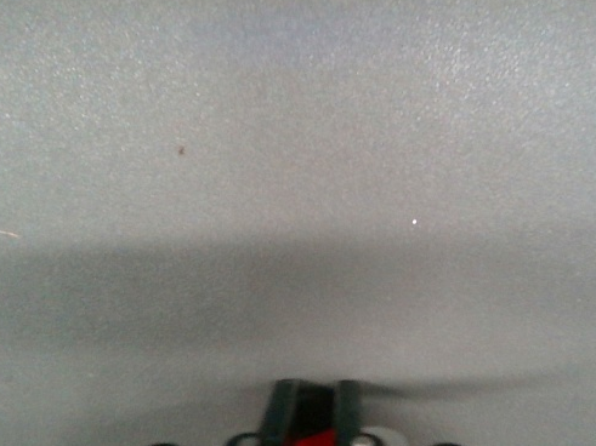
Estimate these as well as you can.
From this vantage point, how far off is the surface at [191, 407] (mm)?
159
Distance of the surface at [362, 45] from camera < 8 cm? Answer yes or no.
no
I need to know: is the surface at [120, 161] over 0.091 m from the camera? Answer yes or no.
yes
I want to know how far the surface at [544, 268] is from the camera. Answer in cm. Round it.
15
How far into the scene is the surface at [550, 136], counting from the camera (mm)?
142
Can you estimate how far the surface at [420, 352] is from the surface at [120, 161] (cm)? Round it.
11
